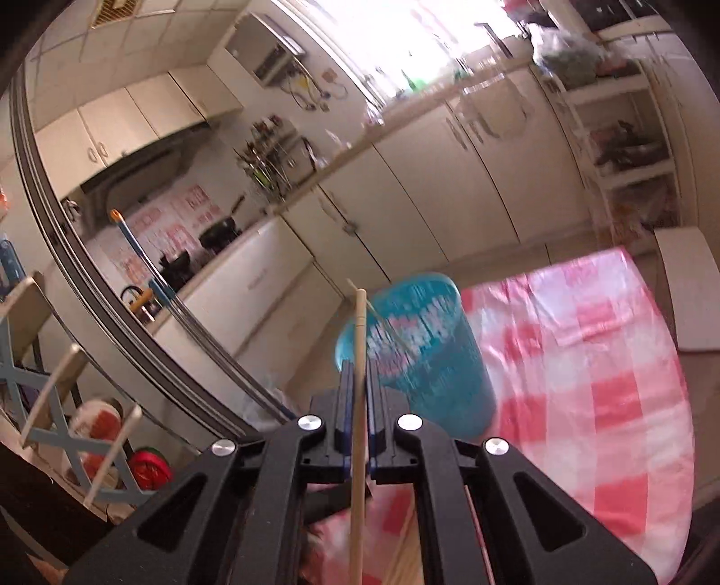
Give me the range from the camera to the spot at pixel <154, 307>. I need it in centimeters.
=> 96.7 cm
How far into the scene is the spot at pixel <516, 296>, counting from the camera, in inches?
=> 14.8 in
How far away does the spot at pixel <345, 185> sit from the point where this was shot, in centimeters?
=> 122.7 cm
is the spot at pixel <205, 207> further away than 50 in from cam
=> Yes
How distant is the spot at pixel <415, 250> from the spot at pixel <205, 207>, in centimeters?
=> 151.7 cm
